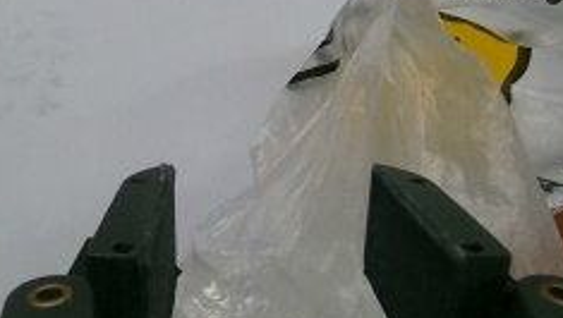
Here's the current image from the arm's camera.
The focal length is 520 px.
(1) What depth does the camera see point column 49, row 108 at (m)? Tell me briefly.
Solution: That's 0.251 metres.
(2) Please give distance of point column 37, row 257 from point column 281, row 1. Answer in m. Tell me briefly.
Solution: About 0.231 metres apart.
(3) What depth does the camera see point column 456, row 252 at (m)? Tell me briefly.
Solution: The depth is 0.075 metres.
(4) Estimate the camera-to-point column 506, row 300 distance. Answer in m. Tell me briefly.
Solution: That's 0.074 metres.
